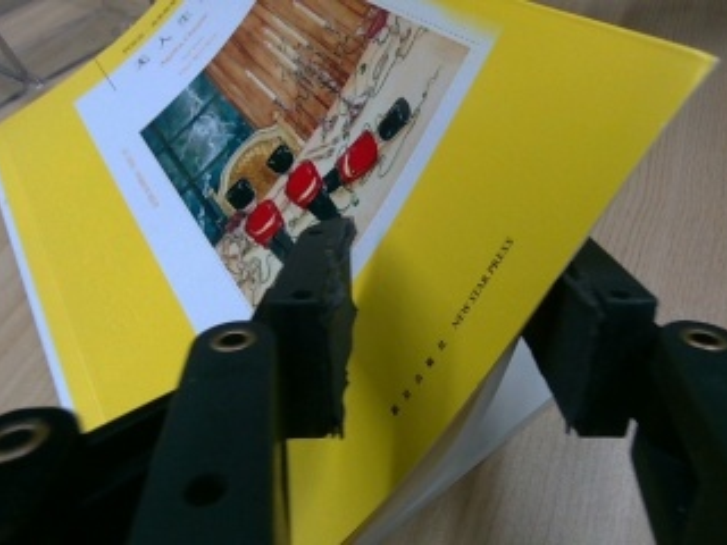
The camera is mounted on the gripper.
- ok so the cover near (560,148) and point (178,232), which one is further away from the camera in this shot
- That would be point (178,232).
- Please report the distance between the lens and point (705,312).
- The depth is 140 mm.
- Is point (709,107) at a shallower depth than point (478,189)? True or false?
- false
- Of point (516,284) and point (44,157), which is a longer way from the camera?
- My answer is point (44,157).
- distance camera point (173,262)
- Close to 167 mm.
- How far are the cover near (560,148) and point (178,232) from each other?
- The distance is about 131 mm.
